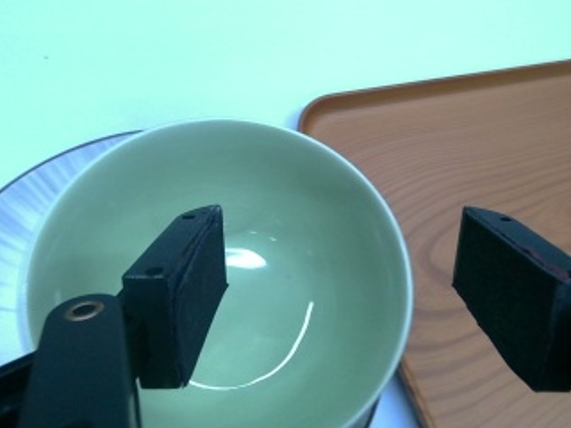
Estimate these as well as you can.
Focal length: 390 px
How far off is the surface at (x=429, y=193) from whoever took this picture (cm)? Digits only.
23.9
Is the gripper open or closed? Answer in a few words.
It is open.
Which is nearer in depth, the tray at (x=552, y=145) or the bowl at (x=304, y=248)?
bowl
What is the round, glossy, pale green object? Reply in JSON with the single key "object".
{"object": "bowl"}
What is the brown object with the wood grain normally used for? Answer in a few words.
Carrying or serving food and drinks
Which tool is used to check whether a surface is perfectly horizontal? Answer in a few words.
A spirit level
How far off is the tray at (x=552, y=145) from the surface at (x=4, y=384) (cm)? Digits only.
33.3
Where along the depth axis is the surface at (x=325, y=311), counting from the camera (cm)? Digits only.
17.2
